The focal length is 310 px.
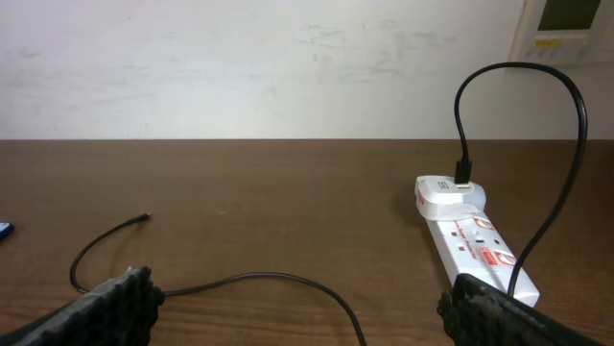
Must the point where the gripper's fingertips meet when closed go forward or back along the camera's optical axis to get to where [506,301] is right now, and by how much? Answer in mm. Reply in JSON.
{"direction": "back", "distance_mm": 23}

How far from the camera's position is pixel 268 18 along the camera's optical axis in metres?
0.53

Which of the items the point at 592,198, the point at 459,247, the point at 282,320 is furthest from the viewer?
the point at 592,198

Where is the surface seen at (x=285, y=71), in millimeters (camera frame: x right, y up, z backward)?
(-35, 185, -574)

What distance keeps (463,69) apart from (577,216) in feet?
0.97

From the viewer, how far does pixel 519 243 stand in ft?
1.16

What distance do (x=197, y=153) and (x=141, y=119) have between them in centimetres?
15.6

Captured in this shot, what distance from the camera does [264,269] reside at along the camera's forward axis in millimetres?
329

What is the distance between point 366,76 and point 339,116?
91mm

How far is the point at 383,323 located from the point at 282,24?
0.48 meters

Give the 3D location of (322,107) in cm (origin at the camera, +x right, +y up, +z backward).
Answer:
(3.6, 12.5, -60.2)

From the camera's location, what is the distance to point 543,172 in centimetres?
49.5

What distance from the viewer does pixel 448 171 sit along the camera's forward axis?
19.88 inches

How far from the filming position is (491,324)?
0.242ft

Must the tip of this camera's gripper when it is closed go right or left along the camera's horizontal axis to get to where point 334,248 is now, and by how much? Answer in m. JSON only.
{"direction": "right", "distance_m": 0.034}

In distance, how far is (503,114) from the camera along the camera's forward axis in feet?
1.93

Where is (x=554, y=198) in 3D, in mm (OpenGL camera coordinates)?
(350, -37, -430)

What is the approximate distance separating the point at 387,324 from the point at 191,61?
0.53 meters

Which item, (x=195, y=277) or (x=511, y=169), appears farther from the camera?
(x=511, y=169)

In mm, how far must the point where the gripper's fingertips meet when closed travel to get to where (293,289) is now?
225

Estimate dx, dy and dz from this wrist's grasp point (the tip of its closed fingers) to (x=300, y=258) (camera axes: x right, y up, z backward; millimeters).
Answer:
(-4, -59, -247)

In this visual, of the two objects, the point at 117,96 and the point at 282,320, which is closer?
the point at 282,320

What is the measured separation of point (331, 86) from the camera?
1.908 feet

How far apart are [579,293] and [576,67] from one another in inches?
17.29

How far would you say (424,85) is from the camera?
57.0 cm

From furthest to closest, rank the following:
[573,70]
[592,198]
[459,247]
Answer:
[573,70] > [592,198] > [459,247]

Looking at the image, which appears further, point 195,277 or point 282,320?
point 195,277
